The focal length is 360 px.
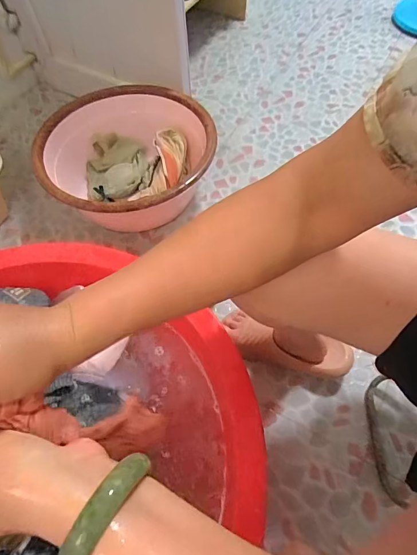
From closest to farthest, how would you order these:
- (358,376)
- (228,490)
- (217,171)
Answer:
(228,490), (358,376), (217,171)

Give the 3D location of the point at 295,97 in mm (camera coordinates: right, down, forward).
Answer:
(269, -558, 1123)

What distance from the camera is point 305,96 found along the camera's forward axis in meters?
1.122

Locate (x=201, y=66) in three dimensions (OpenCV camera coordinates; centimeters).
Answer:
(-2.4, -71.9, 123.4)

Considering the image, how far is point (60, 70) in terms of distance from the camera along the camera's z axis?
1.088 metres

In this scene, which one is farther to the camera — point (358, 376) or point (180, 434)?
point (358, 376)

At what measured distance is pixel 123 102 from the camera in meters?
0.892

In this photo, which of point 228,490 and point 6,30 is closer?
point 228,490

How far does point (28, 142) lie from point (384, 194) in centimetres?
110.3

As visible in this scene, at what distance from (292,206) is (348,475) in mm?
557

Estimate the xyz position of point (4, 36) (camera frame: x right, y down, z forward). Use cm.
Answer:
(-55.5, -65.5, 98.5)

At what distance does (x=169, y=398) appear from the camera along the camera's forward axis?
0.596 metres

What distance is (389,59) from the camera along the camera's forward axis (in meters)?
1.233

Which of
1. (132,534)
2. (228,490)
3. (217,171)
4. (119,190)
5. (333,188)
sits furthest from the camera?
(217,171)

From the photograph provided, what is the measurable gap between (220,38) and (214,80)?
0.687 feet

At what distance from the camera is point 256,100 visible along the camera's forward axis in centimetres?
113.5

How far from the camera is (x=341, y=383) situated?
0.677 metres

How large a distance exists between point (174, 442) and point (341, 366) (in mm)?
315

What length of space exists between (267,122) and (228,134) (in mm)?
140

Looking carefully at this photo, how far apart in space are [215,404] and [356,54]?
4.256 feet

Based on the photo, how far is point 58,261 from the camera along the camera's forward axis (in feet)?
2.092

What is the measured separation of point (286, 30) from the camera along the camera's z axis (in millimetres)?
1338

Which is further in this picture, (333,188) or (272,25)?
(272,25)
